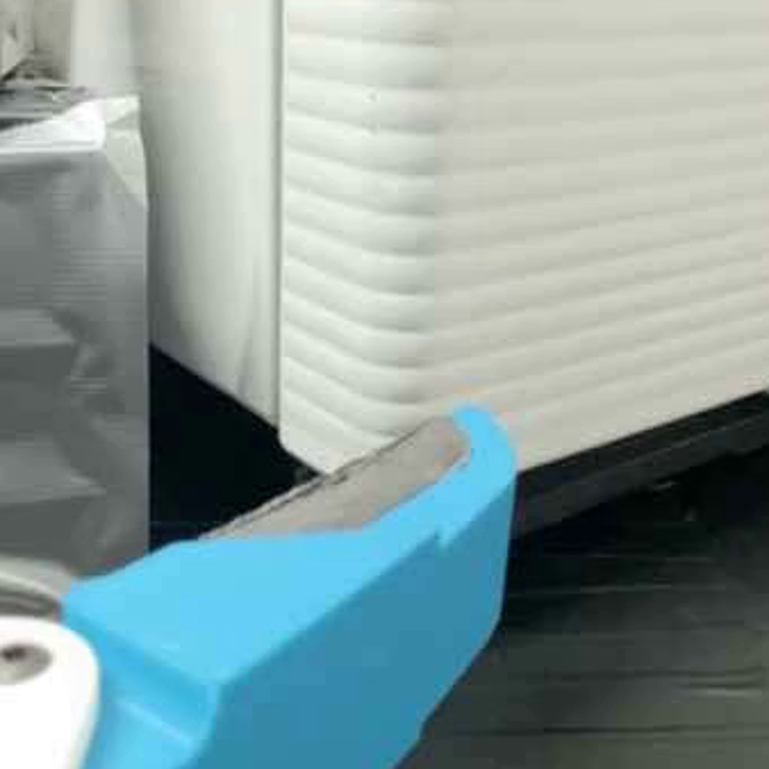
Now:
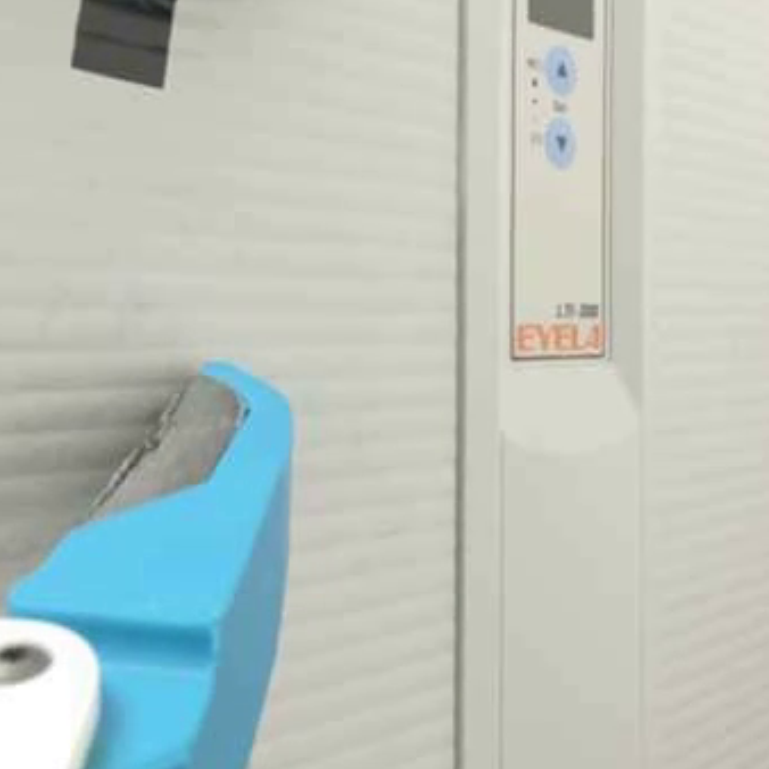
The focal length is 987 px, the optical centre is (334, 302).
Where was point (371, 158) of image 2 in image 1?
out of view
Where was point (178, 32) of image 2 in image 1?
out of view
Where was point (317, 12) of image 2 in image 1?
out of view
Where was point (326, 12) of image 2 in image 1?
out of view
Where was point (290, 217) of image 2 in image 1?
out of view
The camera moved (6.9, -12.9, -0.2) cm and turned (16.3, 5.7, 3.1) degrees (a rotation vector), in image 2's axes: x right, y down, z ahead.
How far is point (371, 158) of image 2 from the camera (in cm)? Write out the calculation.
In image 1: out of view, so can't triangulate
Depth: about 15.7 cm
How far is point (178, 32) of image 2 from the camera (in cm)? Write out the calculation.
In image 1: out of view, so can't triangulate
Depth: about 13.4 cm
